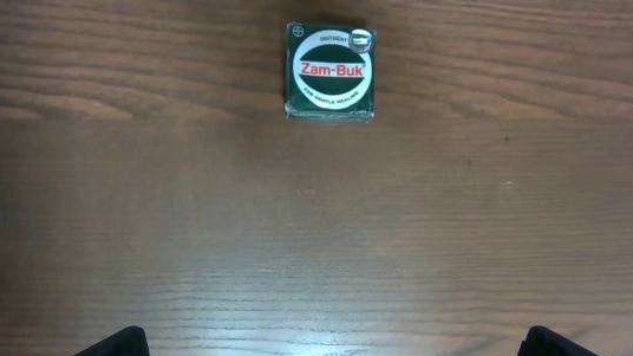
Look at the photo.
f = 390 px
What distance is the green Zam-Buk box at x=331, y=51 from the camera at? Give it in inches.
10.6 inches from the camera.

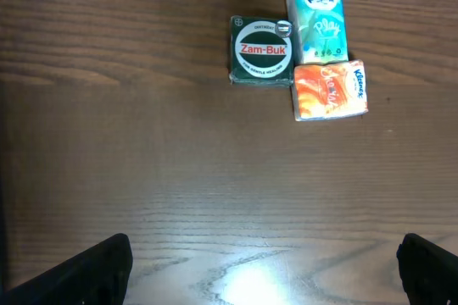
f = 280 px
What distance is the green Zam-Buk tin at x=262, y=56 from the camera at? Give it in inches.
10.6 inches from the camera.

